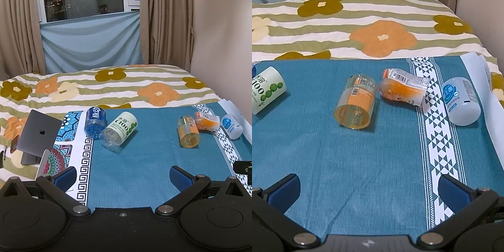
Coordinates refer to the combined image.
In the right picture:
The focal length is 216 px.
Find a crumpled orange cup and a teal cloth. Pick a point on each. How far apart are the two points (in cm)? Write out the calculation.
Crumpled orange cup: pixel (403, 87), depth: about 36.8 cm
Teal cloth: pixel (313, 155), depth: about 34.5 cm
Gap across the image: about 19.1 cm
Depth gap = 36.8 - 34.5 = 2.3 cm
Total distance = sqrt(gap across the image^2 + depth gap^2) = sqrt(19.1^2 + 2.3^2) = 19.2 cm
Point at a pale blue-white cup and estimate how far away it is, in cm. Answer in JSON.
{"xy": [460, 100], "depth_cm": 34.2}
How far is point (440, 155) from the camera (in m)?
0.343
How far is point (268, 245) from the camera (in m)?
0.050
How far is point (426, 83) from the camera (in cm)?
36.1
